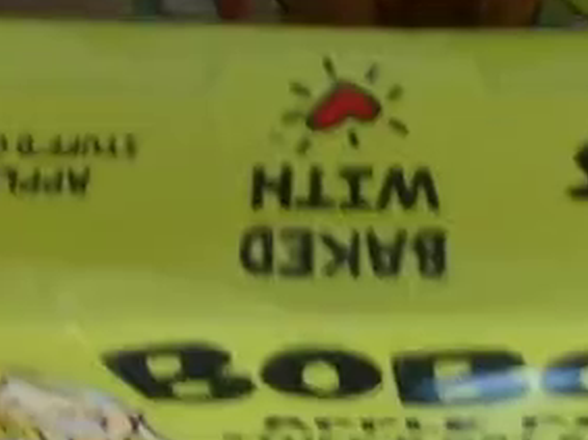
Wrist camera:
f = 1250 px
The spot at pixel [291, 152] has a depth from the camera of 7.0 inches.
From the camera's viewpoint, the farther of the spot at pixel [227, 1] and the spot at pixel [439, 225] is the spot at pixel [227, 1].
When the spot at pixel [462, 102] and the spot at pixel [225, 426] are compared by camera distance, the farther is the spot at pixel [225, 426].
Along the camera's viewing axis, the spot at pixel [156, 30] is 7.5 inches out.
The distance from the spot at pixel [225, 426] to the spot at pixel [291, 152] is 2.4 inches.
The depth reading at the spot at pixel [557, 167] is 6.8 inches.
